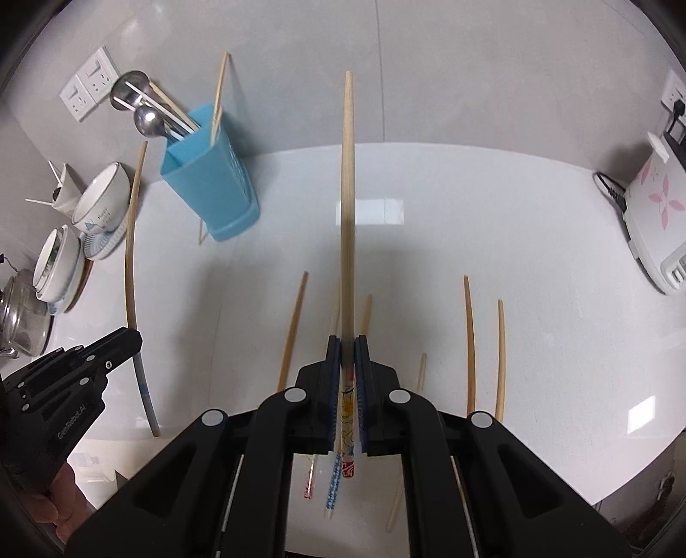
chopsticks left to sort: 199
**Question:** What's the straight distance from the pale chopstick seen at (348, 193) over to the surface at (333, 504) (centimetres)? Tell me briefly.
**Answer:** About 26.8 centimeters apart.

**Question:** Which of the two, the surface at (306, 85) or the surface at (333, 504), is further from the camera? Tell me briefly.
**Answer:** The farther one is the surface at (306, 85).

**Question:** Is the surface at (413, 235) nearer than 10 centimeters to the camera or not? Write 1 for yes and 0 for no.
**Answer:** 0

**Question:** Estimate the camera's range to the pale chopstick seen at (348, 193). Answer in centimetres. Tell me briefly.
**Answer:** It's 12.4 centimeters away.

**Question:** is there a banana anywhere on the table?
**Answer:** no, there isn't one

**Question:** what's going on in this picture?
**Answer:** a black gripper is holding a chopstick over a white table with more chopsticks scattered on it, plus a blue utensil holder and some bowls off to the side.

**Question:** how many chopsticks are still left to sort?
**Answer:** 199 chopsticks

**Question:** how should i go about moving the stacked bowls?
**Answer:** lift them gently with a steady grip from underneath so they don't slip or chip.

